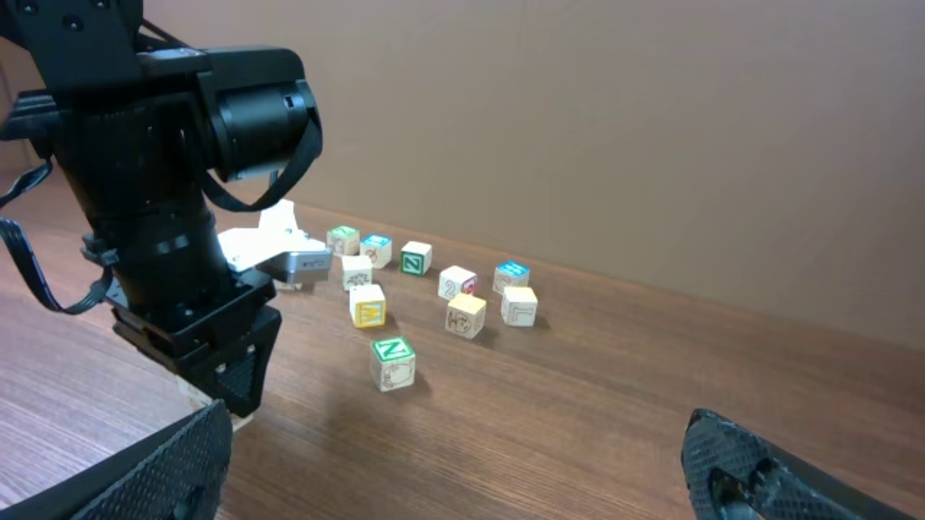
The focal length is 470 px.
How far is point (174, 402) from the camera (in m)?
0.347
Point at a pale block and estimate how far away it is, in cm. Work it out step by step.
Position in the image: (393, 356)
Edges: (393, 338), (393, 389)
Apparent size = 389 - 338 = 51 px
True size: about 4.0 cm
Distance from the camera = focal length * true size / apparent size = 470 * 4.0 / 51 = 36.9 cm
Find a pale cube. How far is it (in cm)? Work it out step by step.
Position in the image: (467, 305)
Edges: (461, 336), (470, 295)
Apparent size = sqrt((470 - 461)^2 + (336 - 295)^2) = 42 px
True size: about 4.1 cm
Distance from the camera = focal length * true size / apparent size = 470 * 4.1 / 42 = 45.9 cm
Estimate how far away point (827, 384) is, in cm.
43.7
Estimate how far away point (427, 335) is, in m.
0.454
